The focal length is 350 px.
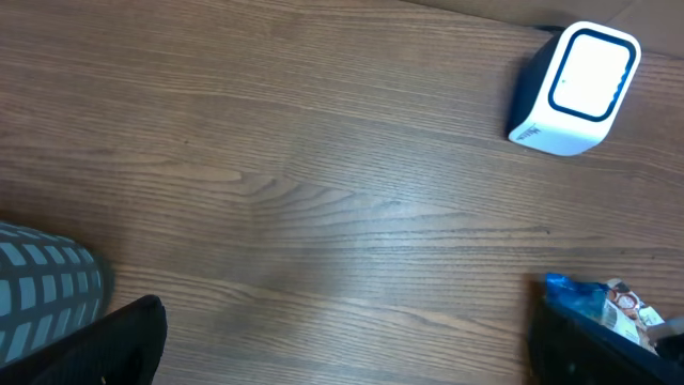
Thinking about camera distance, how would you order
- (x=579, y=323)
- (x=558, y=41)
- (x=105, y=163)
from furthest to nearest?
1. (x=105, y=163)
2. (x=558, y=41)
3. (x=579, y=323)

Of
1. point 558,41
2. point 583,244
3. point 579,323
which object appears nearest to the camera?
point 579,323

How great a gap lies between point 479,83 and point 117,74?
0.44 metres

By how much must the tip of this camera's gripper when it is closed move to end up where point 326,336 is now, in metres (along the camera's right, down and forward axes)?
(-0.018, 0.126, 0.291)

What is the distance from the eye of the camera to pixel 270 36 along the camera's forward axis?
16.69 inches

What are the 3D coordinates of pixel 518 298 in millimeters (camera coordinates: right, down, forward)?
(206, 124, 406)

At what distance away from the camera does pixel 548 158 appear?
430 millimetres

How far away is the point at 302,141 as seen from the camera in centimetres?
41.1

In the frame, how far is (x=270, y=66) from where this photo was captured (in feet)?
1.38

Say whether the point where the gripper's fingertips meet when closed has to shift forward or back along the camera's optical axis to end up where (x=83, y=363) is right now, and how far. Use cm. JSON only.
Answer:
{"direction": "back", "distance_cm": 3.0}

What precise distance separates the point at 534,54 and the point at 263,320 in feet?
1.54

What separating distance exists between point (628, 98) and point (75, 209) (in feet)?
2.26

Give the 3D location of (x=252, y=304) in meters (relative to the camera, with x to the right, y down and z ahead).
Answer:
(-0.101, 0.123, 0.384)

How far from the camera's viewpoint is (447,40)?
1.443ft

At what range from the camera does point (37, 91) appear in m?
0.40

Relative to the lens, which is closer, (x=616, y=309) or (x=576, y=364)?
(x=576, y=364)

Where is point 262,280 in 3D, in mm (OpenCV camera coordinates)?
(-91, 98, 388)

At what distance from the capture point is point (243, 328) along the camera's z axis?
1.249 ft

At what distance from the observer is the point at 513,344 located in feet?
1.31

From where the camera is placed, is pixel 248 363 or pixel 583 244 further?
pixel 583 244

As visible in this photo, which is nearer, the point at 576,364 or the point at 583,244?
the point at 576,364

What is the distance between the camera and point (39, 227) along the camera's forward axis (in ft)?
1.24

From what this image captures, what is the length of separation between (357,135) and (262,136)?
0.368 ft

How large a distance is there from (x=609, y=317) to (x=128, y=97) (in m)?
0.59

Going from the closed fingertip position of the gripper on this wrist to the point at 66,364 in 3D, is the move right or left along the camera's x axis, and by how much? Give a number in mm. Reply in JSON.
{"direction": "left", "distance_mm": 49}

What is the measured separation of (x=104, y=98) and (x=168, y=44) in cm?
9.8

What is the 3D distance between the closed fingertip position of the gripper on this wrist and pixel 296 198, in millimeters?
313
